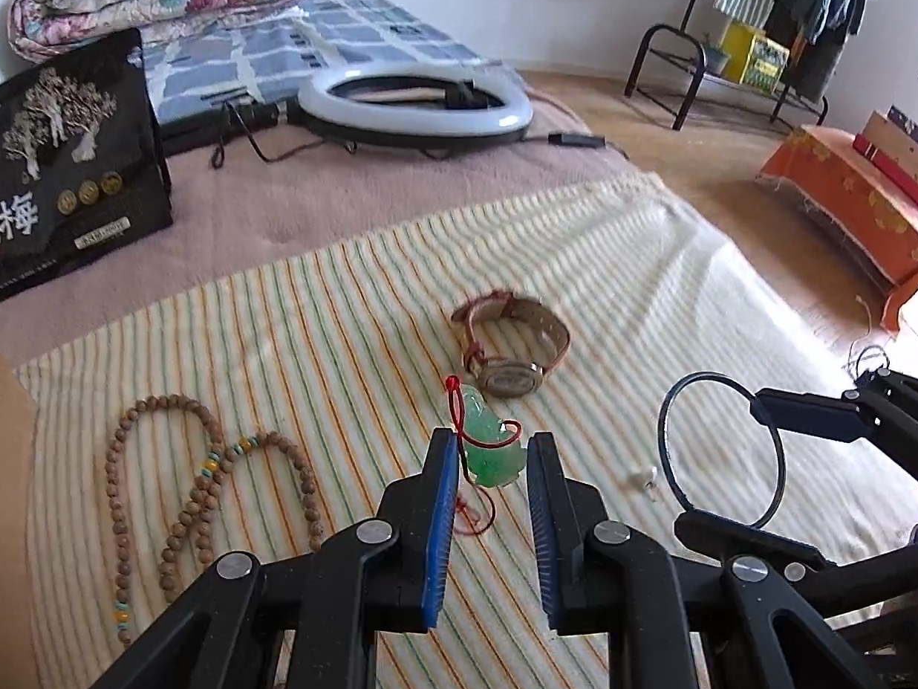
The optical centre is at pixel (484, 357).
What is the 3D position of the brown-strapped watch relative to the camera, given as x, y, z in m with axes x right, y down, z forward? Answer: 0.008, 0.025, 0.229
